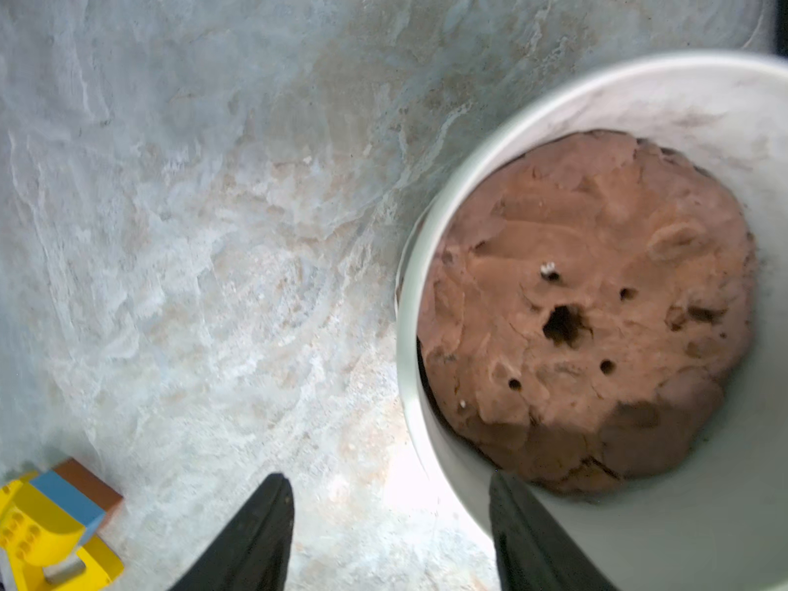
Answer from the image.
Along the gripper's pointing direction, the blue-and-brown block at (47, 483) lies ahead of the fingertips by 132mm.
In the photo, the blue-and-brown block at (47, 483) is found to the left of the gripper.
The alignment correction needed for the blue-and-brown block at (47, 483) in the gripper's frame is 308mm to the left and 182mm down.
